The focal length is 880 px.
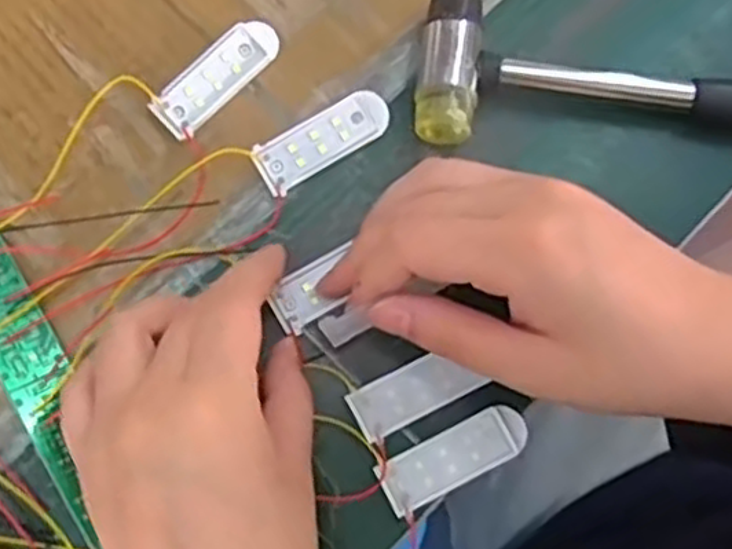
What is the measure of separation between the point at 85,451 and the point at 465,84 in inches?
7.65

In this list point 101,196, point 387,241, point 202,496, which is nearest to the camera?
point 202,496

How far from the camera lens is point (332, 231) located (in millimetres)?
348

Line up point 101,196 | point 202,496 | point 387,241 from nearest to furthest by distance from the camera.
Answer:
point 202,496, point 387,241, point 101,196

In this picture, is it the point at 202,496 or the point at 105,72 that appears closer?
the point at 202,496

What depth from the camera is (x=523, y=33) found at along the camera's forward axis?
367 mm

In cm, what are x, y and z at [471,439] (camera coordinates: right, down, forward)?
(3.9, 6.1, 32.9)

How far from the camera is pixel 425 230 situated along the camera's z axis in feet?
0.929

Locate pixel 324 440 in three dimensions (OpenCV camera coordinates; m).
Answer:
(-0.016, 0.064, 0.337)

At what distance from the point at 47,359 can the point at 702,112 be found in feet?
0.895

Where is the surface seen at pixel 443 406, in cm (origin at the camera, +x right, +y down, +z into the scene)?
(2.9, 5.0, 33.3)

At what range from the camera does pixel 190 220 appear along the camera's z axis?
1.122 feet

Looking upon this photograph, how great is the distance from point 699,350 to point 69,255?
22.8 cm

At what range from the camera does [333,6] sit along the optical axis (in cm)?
36.5

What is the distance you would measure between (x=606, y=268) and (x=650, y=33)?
149mm

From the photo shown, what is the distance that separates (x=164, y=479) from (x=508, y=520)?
28.6 cm

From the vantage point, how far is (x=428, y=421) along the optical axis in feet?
1.100

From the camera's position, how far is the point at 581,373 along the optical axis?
0.280 meters

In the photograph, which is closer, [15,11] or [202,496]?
[202,496]

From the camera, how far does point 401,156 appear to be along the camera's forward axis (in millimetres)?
355

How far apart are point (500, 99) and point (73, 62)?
0.175m

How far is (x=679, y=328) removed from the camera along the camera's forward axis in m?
0.274

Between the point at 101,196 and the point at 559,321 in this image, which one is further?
the point at 101,196
